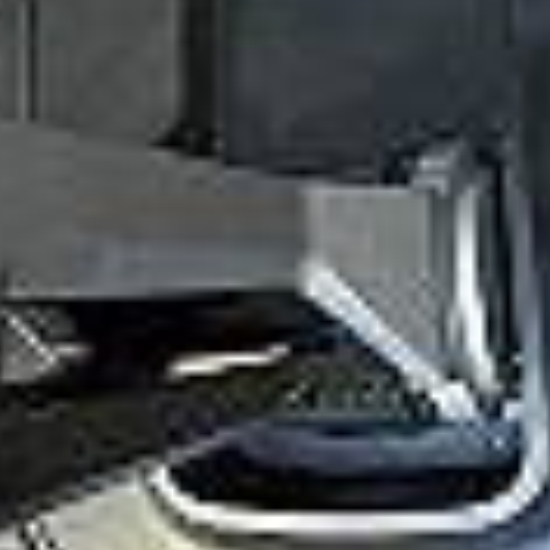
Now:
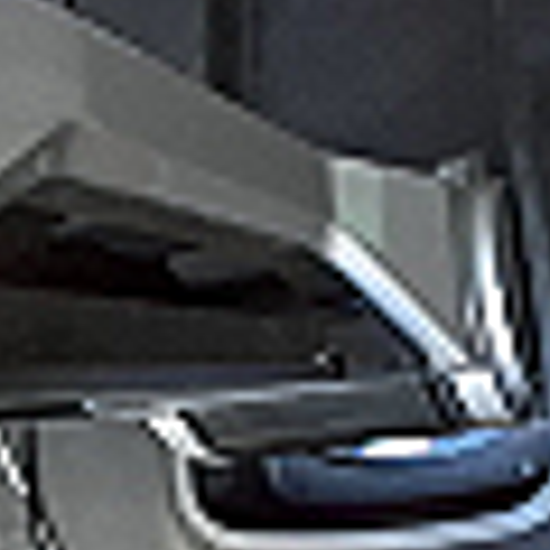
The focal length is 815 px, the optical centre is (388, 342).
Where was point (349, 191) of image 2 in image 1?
[322, 218]
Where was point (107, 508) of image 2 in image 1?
hidden
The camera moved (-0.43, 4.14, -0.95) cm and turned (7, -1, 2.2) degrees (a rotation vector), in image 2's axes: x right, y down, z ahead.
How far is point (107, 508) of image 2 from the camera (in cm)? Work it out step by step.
Match in image 1: hidden, so can't triangulate
Estimated depth ≈ 48.5 cm
